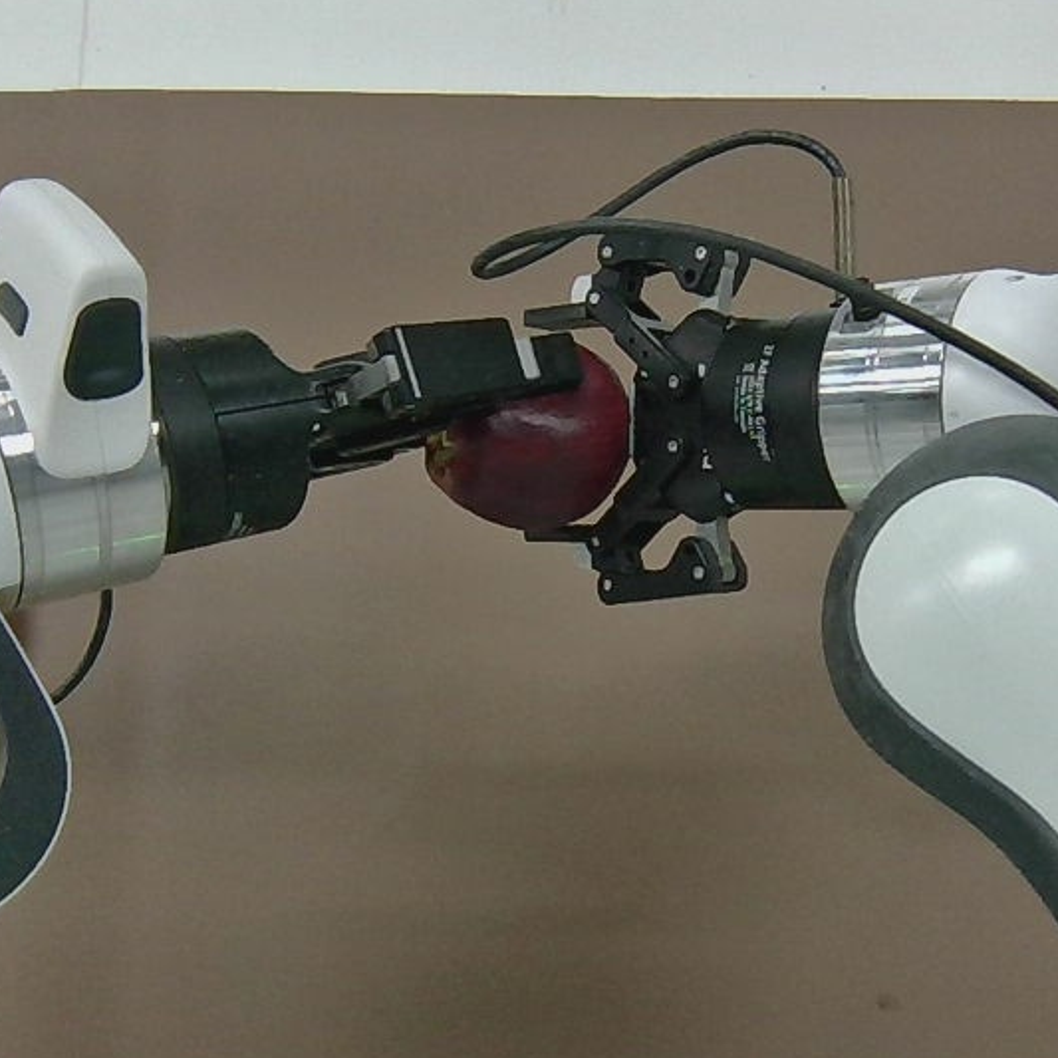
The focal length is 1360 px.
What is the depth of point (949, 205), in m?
0.926
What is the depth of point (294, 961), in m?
0.850
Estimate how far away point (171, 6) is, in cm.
93.6
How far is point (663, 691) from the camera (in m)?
0.881
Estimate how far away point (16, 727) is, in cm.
38.3
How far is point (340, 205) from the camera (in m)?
0.925
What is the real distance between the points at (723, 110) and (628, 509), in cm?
48.3
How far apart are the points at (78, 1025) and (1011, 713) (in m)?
0.711
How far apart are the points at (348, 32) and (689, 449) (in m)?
0.565
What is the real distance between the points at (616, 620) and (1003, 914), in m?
0.308
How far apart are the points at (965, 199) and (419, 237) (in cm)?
37.3
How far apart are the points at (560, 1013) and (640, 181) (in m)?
0.555
